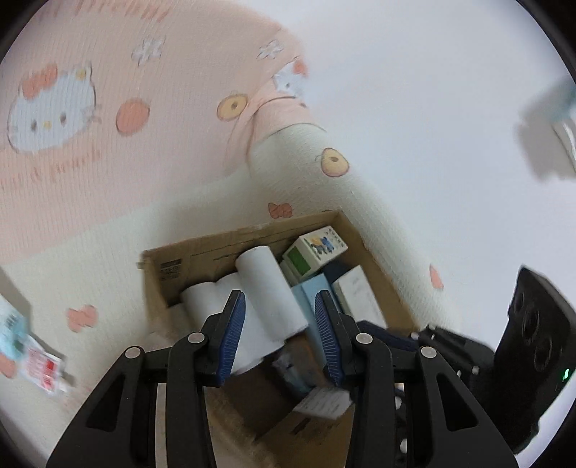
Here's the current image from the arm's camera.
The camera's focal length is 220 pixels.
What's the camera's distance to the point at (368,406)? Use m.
0.047 m
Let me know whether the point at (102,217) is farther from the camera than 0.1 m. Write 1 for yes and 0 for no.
1
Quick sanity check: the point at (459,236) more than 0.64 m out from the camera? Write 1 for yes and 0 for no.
0
